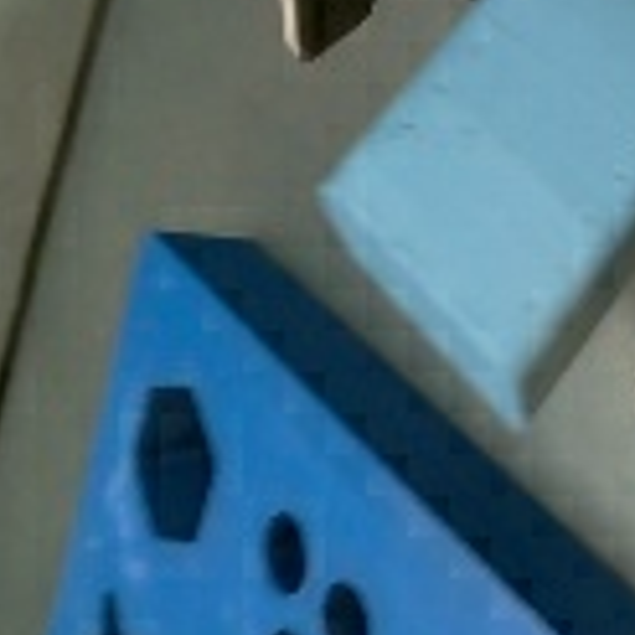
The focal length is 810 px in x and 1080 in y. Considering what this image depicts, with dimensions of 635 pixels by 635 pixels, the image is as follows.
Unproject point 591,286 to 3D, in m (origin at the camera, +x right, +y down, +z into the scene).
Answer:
(0.047, -0.004, 0.133)

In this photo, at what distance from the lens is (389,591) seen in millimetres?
219

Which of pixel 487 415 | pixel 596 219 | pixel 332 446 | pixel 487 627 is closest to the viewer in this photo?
pixel 596 219

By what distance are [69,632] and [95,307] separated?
0.120 metres

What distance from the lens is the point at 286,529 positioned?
0.257 meters

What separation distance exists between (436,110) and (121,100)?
259 mm

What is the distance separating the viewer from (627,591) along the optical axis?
219mm

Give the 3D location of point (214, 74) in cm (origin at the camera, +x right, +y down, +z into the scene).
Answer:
(-4.1, -7.4, 34.2)

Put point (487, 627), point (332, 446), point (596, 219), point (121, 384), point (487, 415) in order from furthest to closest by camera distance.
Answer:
point (121, 384)
point (487, 415)
point (332, 446)
point (487, 627)
point (596, 219)

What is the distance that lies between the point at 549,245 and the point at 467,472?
4.37 inches

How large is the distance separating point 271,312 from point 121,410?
0.064 metres

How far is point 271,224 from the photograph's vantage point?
320mm

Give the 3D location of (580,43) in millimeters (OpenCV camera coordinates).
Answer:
(50, -39, 149)

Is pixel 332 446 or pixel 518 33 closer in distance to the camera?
pixel 518 33

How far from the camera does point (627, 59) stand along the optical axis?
144 mm

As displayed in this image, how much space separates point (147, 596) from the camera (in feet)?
0.948

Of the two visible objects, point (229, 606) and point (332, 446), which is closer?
point (332, 446)

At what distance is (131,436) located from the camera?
0.294 meters

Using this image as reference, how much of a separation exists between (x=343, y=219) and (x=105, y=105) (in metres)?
0.261

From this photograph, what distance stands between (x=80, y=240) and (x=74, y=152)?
3.2 centimetres

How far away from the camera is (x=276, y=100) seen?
12.51 inches

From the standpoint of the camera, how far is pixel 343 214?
0.506 ft

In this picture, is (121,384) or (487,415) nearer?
(487,415)
